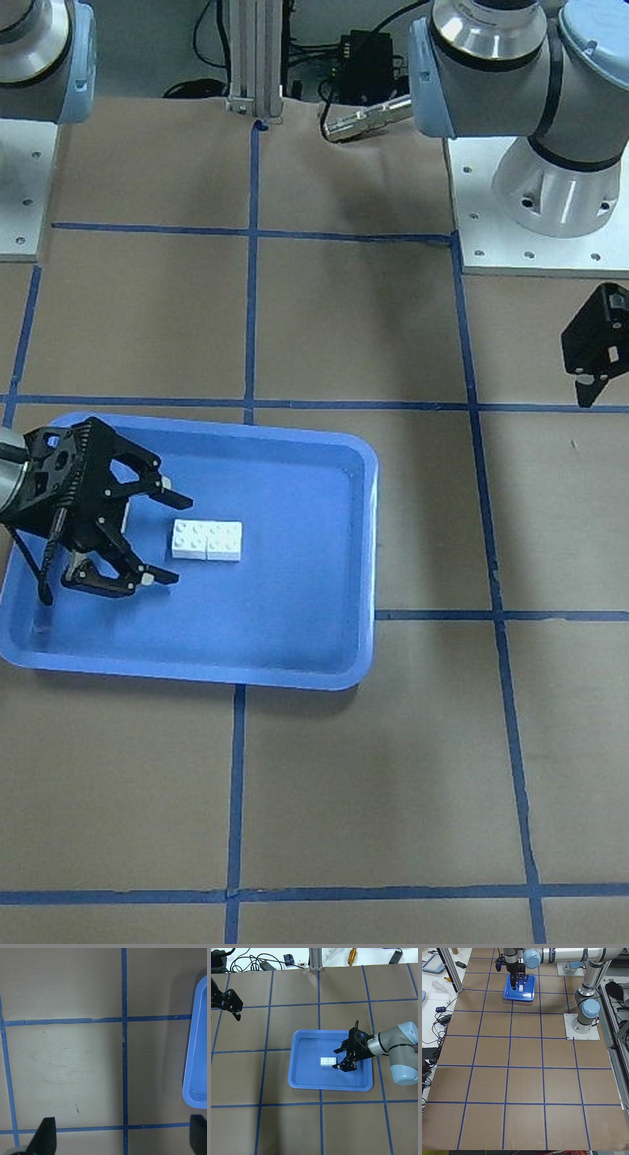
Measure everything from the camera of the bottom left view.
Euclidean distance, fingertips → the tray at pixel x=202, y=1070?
14.1 in
